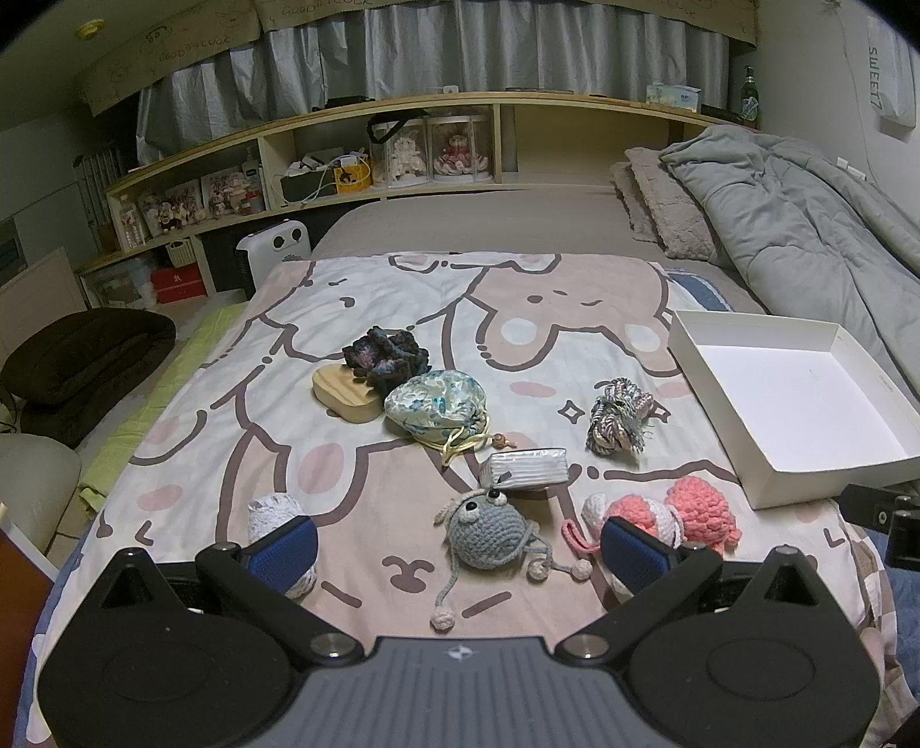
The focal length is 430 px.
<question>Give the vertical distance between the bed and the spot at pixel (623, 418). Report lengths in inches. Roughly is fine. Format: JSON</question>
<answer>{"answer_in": 1}</answer>
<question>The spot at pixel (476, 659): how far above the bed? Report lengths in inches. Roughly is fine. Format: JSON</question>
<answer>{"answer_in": 8}</answer>
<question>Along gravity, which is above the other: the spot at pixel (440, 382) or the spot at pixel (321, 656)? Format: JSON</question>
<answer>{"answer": "spot at pixel (321, 656)"}</answer>
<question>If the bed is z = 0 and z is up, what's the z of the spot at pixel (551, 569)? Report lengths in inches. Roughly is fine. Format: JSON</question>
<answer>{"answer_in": 0}</answer>
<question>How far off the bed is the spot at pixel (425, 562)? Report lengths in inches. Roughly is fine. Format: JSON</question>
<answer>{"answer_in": 0}</answer>
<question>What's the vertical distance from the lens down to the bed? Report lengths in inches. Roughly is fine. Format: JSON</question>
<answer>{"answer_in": 11}</answer>
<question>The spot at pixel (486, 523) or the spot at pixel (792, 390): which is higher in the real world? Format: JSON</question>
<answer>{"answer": "spot at pixel (486, 523)"}</answer>
